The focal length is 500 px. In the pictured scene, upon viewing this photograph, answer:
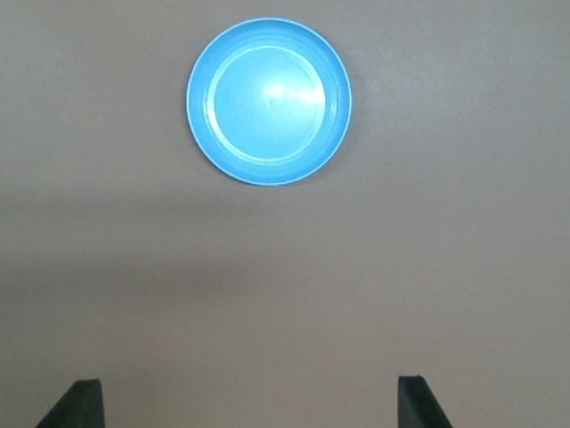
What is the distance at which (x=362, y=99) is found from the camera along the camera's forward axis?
24.55 inches

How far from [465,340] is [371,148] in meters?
0.289

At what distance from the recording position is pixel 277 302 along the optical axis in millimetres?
665

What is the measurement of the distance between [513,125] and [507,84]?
0.051 meters

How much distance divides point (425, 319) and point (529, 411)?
20.2 cm

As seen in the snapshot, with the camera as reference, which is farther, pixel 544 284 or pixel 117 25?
pixel 544 284

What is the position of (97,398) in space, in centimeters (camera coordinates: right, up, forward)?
(-5.5, -5.4, 14.8)

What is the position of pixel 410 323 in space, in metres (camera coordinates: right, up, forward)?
(0.167, -0.146, 0.671)

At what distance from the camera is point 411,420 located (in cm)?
13.6

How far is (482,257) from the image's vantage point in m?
0.658

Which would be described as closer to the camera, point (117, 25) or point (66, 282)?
point (117, 25)

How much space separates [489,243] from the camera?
2.147ft

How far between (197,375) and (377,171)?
14.26 inches

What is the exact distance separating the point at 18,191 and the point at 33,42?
0.615ft

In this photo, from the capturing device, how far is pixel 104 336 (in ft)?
2.200

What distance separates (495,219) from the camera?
650 millimetres

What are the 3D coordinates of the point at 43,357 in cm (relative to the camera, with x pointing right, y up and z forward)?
(-32.6, -19.3, 67.5)

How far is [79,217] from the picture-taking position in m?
0.644

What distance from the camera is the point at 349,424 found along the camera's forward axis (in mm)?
694

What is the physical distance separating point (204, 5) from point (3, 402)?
1.942ft

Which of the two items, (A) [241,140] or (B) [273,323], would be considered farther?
(B) [273,323]
